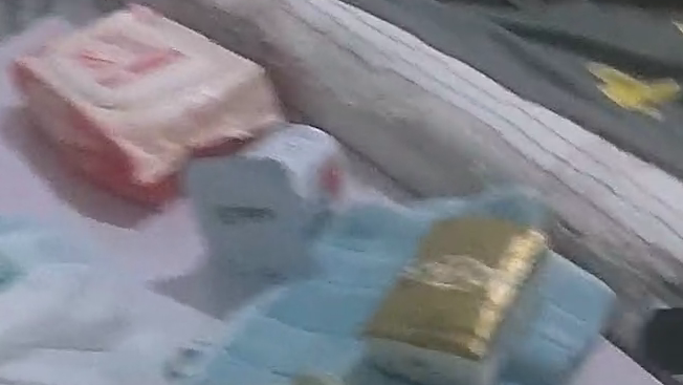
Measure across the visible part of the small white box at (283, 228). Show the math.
Actual size ≈ 6.5 cm
Opposite edges: (253, 145), (301, 276)
Size in the image = √((301 − 253)² + (276 − 145)²) = 140 px
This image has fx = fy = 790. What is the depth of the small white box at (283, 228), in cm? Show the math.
Distance from the camera = focal length × actual size ÷ size in the image = 790 × 6.5 ÷ 140 = 36.7 cm
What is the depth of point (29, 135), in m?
0.495
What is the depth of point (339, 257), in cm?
36.8
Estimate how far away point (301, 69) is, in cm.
45.7
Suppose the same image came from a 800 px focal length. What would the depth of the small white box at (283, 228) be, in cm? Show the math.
Distance from the camera = focal length × actual size ÷ size in the image = 800 × 6.5 ÷ 140 = 37.1 cm
